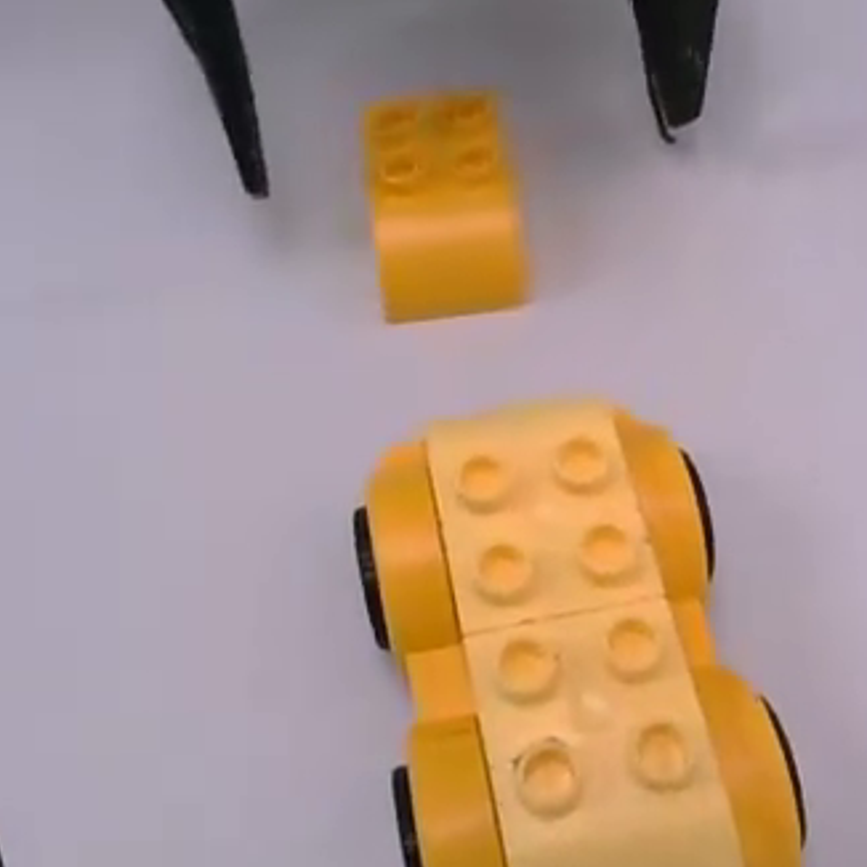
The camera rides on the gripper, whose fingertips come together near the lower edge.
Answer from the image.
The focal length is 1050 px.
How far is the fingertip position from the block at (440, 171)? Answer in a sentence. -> The block at (440, 171) lies roughly 16.8 cm from the fingertips.
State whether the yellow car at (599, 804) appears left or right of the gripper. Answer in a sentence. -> Relative to the gripper, the yellow car at (599, 804) is on the right.
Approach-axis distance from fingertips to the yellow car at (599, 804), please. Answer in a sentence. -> Looking down the gripper's axis, the fingertips are behind the yellow car at (599, 804) by 3.8 cm.
